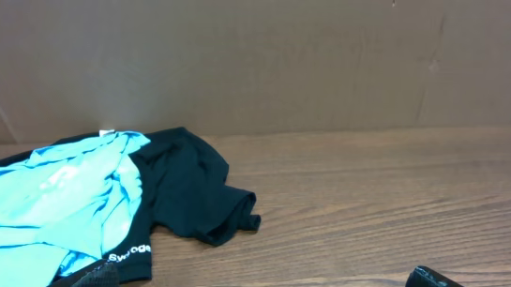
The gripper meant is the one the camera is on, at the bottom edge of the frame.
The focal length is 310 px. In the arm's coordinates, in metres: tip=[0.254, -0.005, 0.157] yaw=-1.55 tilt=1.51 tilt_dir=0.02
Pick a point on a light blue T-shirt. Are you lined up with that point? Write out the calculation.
Light blue T-shirt: at (52, 204)
Where the gripper would land if lowered straight down: below the picture
Offset right in the picture ≈ -0.254 m
Offset up in the picture ≈ 0.229 m
Picture right, in the arm's axes = (cos(yaw), sin(yaw)) = (cos(-1.55), sin(-1.55)) = (0.021, -1.000)
Picture up, in the arm's axes = (-sin(yaw), cos(yaw)) = (1.000, 0.021)
Move = offset right × picture right + offset up × picture up = -0.254 × (0.021, -1.000) + 0.229 × (1.000, 0.021) = (0.224, 0.259) m
Goal = tip + move = (0.254, -0.005) + (0.224, 0.259) = (0.478, 0.254) m
Length of the move = √(0.224² + 0.259²) = 0.342 m
Lined up (within 0.02 m)? 0.342 ≥ 0.02, so no
